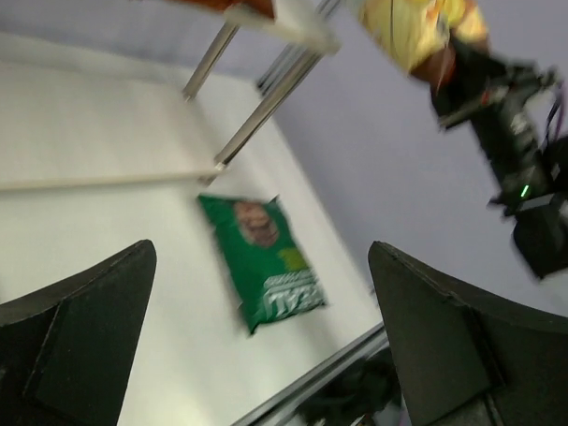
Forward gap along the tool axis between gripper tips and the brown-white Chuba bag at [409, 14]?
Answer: 0.286 metres
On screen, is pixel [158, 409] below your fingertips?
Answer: Yes
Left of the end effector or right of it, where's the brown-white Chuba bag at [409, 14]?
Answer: Right
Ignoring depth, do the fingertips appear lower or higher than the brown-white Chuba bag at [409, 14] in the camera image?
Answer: Lower
